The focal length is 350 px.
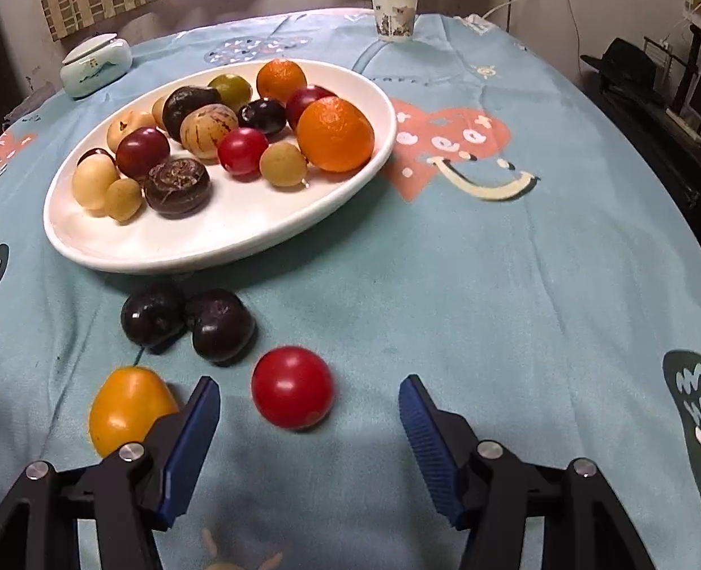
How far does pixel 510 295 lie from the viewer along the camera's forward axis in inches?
6.31

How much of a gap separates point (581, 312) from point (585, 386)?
0.136 feet

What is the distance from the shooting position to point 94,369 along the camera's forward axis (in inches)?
5.28

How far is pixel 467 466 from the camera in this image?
0.072 m

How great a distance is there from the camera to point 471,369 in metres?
0.139

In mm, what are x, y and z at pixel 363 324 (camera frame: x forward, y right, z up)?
(153, 6, -17)

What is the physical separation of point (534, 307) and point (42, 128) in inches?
25.06

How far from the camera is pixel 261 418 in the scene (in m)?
0.128

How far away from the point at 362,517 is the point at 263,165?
0.603 ft

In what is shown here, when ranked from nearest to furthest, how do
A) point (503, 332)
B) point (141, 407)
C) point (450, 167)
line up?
point (141, 407) → point (503, 332) → point (450, 167)

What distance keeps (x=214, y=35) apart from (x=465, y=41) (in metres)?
0.440

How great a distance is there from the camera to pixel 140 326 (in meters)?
0.133

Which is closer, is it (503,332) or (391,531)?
(391,531)

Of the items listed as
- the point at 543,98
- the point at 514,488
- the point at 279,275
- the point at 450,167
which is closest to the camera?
the point at 514,488

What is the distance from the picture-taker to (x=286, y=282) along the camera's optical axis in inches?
6.59

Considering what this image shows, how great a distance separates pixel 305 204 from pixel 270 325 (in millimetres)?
74

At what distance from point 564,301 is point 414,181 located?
11.5cm

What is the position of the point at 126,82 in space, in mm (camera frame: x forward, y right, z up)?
(382, -329, 315)

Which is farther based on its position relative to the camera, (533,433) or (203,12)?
(203,12)

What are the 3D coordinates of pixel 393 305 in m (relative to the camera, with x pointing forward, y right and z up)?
(0.159, 0.020, -0.009)

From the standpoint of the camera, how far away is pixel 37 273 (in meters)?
0.169

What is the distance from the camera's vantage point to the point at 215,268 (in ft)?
0.563
